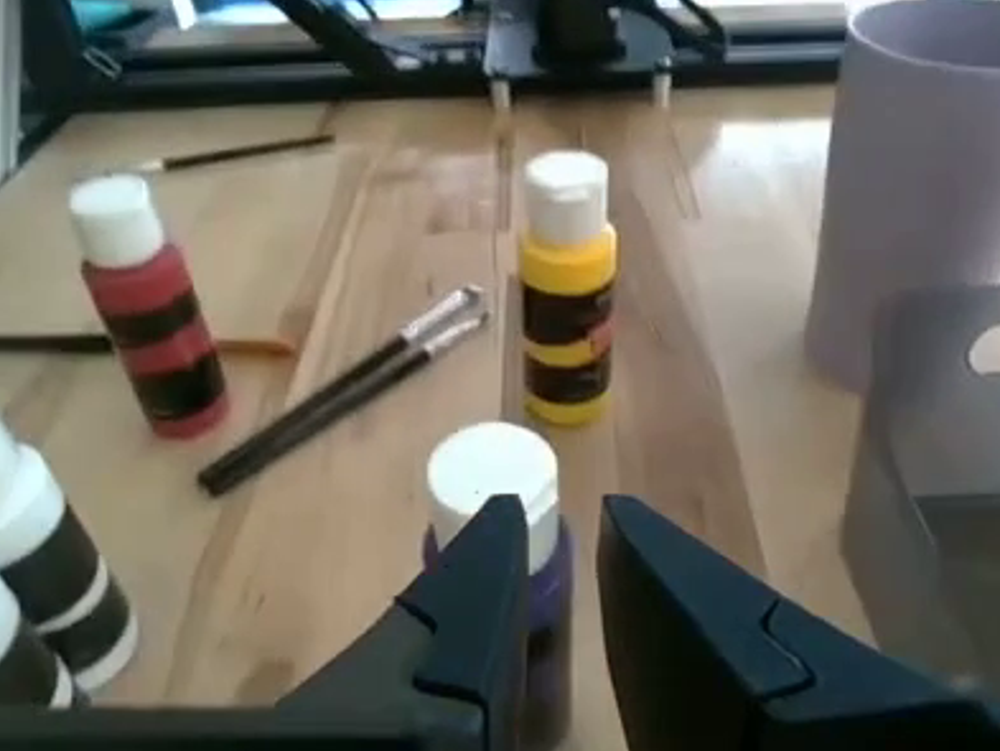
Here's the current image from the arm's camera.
(1) The purple cup at column 955, row 118 — how much sideways and how much up or down to line up?
(A) right: 12.2 centimetres and up: 4.4 centimetres
(B) left: 12.2 centimetres and up: 4.4 centimetres
(C) right: 12.2 centimetres and down: 4.4 centimetres
(D) left: 12.2 centimetres and down: 4.4 centimetres
Solution: A
(2) Figure out the distance from the fingertips to the yellow-labelled bottle at column 566, row 245.
(A) 7.8 centimetres
(B) 16.9 centimetres
Solution: B
(3) Would the purple cup at column 955, row 118 remain out ahead of the end effector after it moves 10 centimetres forward?
(A) Yes
(B) No
Solution: A
